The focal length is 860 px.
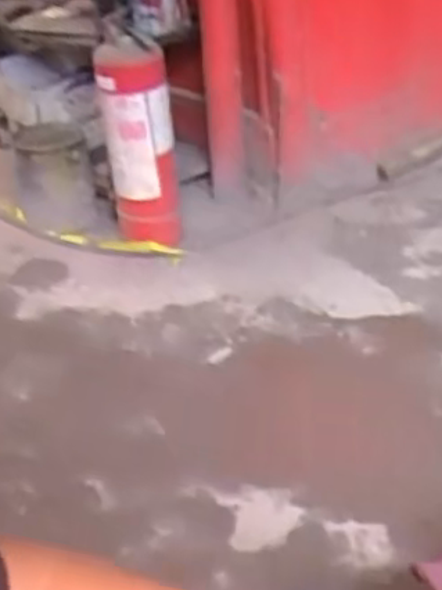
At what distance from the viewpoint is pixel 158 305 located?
1.671 metres

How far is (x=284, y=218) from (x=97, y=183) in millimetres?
435

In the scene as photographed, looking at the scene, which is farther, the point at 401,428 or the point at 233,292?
the point at 233,292

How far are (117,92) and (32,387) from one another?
56.3 cm

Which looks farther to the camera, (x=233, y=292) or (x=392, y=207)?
(x=392, y=207)

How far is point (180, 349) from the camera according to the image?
5.041 feet

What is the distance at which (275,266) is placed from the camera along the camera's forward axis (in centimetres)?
169.9

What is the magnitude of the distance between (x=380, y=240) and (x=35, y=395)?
2.510 feet

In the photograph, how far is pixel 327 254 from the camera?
5.630 ft

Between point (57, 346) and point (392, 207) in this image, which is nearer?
point (57, 346)

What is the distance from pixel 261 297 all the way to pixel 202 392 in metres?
0.305

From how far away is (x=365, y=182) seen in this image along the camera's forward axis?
2.002 metres

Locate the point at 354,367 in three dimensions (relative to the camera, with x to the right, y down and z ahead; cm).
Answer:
(22.7, 12.4, 144.2)

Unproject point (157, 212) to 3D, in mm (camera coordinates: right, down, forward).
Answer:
(-126, -167, 1766)

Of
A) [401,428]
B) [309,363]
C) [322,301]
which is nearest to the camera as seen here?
[401,428]

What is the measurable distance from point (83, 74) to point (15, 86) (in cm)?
16.6

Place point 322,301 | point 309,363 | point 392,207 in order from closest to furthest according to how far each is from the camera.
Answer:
point 309,363 → point 322,301 → point 392,207

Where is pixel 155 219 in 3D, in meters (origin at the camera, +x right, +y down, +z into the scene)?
(-0.130, -0.154, 1.776)

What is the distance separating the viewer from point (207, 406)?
4.467 ft

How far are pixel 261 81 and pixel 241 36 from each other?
10.1 centimetres

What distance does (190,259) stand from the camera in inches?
69.48

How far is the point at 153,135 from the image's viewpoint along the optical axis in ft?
5.597

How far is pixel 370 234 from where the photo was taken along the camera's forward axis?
179.6 cm
